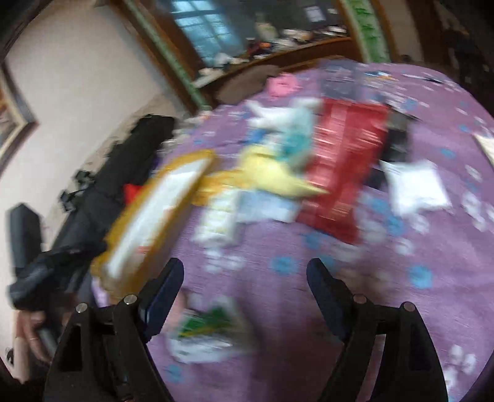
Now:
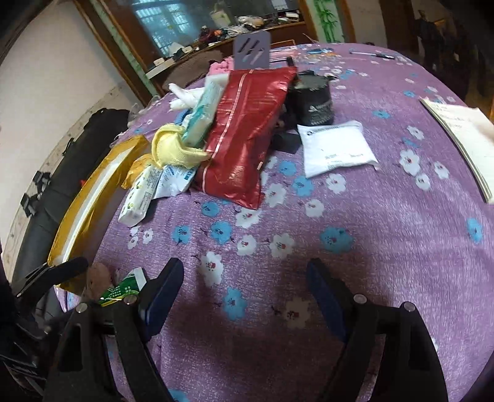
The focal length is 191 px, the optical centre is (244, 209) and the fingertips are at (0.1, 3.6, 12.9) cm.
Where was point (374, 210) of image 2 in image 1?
[448, 250]
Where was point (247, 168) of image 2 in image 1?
[349, 204]
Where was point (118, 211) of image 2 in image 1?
[190, 229]
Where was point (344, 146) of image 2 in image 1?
[425, 188]
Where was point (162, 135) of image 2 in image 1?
[257, 158]
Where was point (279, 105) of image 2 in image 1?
[382, 146]
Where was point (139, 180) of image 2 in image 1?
[226, 202]
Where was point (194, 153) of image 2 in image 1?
[303, 185]
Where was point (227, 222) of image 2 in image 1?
[330, 256]
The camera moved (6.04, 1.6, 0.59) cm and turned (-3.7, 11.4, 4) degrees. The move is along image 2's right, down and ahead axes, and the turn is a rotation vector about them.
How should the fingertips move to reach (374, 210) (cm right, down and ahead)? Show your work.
In image 1: (448, 250)
Lens distortion: too large to triangulate
Depth ≈ 11.9 cm
Right of the camera ≈ 9.7 cm
Down from the camera ≈ 0.1 cm
Offset = (right, down, depth) − fingertips = (9.7, 0.1, 11.9) − (0.1, 3.6, 12.9) = (9.6, -3.5, -1.0) cm
Between the fingers? no
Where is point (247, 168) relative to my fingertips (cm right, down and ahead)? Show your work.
In image 1: (349, 204)
Lens distortion: too large to triangulate
Depth ≈ 15.8 cm
Right of the camera = (x − centre x) × depth / focal length = (247 − 244) × 15.8 / 191 = 0.2 cm
Down from the camera = (y − centre y) × depth / focal length = (168 − 209) × 15.8 / 191 = -3.4 cm
Offset = (right, down, depth) − fingertips = (0.2, -3.4, 15.8) − (0.1, 3.6, 12.9) = (0.1, -7.0, 2.9) cm
Between the fingers? no
